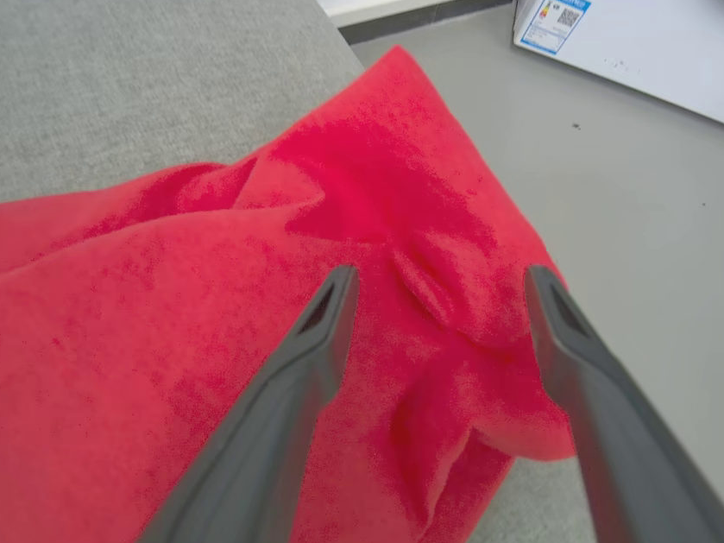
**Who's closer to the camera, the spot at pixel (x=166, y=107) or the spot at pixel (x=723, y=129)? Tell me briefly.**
Going with the spot at pixel (x=166, y=107).

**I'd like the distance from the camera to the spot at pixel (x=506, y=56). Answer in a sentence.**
The depth is 29.1 inches.

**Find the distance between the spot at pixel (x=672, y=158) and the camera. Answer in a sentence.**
I'd say 28.2 inches.

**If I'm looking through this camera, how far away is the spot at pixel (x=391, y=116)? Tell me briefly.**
Approximately 5.6 inches.

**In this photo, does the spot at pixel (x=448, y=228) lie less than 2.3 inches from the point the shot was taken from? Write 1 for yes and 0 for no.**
0

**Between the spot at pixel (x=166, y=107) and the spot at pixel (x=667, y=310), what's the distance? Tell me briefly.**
Roughly 26.2 inches.

